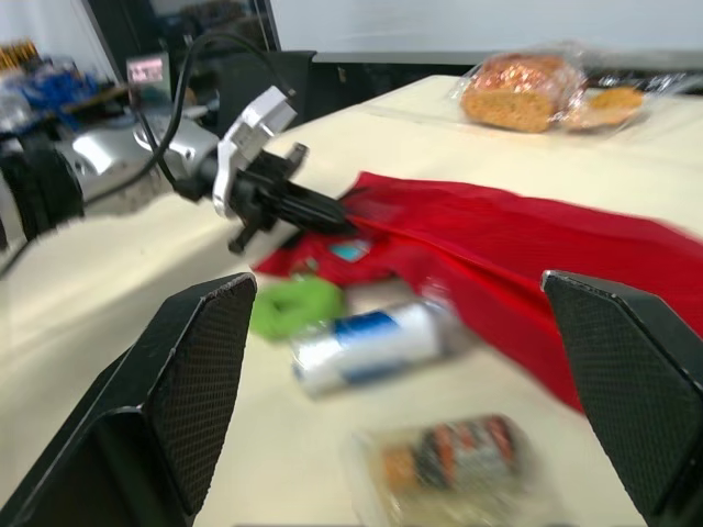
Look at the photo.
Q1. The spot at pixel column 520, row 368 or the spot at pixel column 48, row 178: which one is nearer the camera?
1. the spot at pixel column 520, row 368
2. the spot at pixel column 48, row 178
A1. 1

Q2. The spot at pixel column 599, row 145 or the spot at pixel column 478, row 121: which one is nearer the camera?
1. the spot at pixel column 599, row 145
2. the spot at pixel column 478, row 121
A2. 1

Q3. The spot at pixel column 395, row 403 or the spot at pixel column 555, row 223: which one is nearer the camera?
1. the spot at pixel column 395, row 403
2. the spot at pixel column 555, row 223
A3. 1

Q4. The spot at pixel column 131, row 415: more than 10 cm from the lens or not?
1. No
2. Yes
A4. 1

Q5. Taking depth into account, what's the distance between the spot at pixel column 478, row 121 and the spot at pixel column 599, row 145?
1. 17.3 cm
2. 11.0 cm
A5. 1

